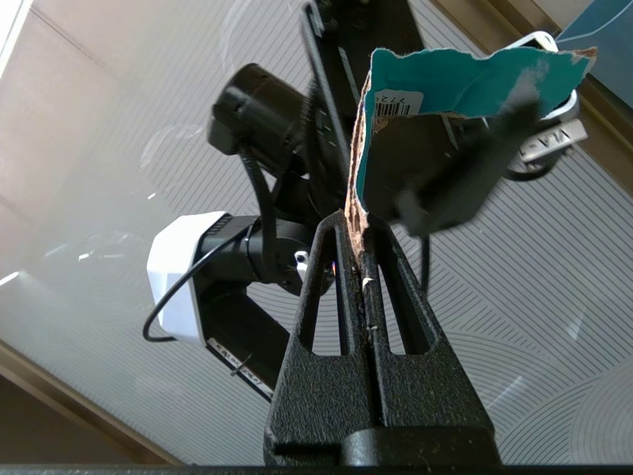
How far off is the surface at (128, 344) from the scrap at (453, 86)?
approximately 102.6 centimeters
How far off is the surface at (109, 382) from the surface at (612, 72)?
approximately 115.0 centimeters
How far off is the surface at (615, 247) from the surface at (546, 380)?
approximately 28.6 centimeters
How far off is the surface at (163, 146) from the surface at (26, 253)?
approximately 43.2 centimeters
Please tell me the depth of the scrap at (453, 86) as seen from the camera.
approximately 13.2 centimeters
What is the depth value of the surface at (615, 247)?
approximately 68.1 centimeters
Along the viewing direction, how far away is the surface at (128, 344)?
approximately 99.1 centimeters
